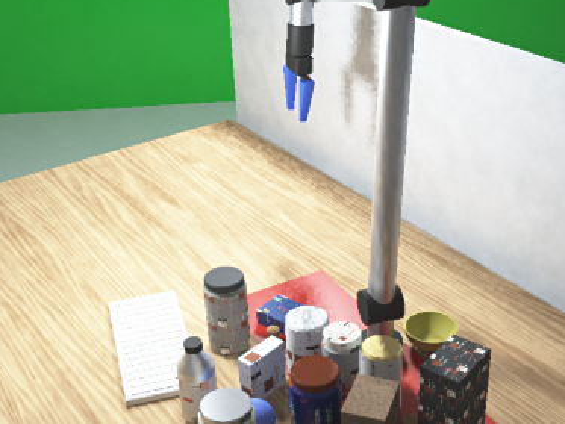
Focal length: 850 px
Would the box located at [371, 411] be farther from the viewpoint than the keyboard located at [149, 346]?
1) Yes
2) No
2) No
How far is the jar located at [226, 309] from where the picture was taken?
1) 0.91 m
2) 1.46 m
2) 1.46 m
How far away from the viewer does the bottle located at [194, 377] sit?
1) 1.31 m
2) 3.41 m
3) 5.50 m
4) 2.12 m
1) 1.31 m
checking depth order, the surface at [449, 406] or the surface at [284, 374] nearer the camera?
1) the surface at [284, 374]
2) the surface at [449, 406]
2) the surface at [449, 406]
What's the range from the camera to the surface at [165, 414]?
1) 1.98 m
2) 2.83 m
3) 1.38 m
3) 1.38 m
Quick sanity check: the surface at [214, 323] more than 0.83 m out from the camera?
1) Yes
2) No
1) Yes
